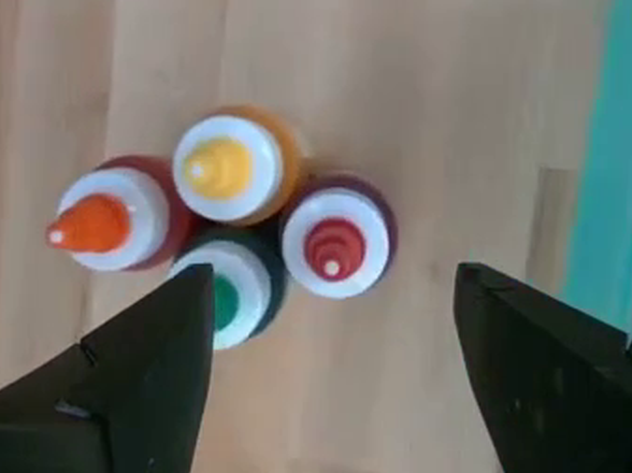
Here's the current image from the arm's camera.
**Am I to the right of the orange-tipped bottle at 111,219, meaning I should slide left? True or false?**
true

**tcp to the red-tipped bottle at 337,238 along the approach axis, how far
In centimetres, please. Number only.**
4.1

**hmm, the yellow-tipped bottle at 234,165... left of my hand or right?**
left

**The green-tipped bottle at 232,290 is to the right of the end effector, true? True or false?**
false

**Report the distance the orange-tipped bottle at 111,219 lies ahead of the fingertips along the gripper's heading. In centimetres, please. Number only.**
4.6

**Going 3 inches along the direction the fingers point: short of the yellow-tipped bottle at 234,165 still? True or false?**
false

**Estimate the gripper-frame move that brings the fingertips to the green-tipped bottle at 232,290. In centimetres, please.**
2.5 to the left; 2.3 down; 4.2 forward

